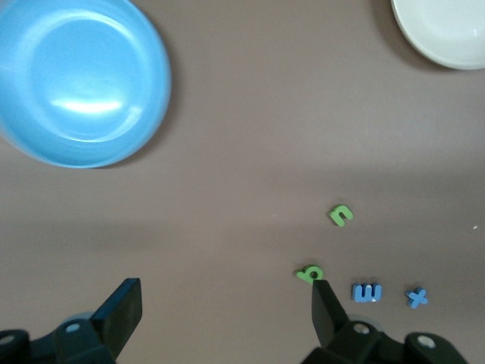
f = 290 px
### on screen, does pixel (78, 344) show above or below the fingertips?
Below

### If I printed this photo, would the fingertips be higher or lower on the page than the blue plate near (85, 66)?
Lower

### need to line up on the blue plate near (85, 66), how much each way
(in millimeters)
172 mm left, then 182 mm up

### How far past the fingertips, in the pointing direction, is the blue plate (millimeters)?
Approx. 184 mm

